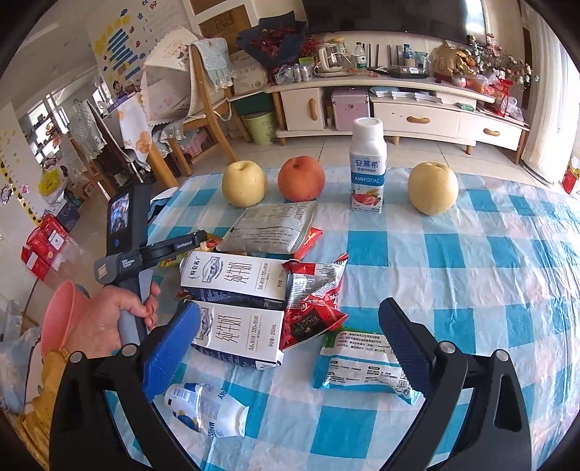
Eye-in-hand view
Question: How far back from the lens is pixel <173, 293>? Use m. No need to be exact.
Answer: 0.30 metres.

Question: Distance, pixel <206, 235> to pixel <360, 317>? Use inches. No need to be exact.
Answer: 10 inches.

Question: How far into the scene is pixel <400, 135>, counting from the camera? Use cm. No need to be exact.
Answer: 113 centimetres.

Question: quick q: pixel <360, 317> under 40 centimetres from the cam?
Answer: Yes.

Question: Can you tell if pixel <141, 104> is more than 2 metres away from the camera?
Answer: No.

